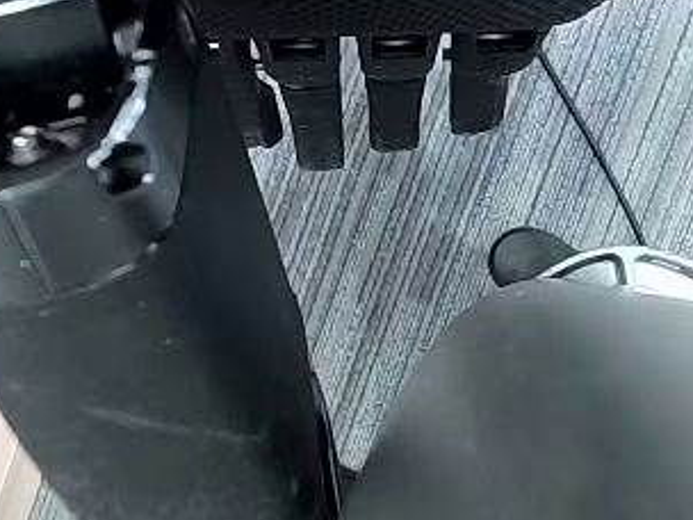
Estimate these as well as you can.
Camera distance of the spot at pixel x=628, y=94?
about 22 inches
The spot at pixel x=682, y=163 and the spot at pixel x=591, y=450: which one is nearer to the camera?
the spot at pixel x=591, y=450
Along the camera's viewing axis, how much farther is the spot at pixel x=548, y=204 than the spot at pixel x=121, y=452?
about 19 inches
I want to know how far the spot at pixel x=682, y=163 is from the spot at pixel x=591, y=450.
about 21 inches
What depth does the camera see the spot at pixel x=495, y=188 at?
about 22 inches
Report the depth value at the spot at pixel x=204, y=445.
about 3 inches
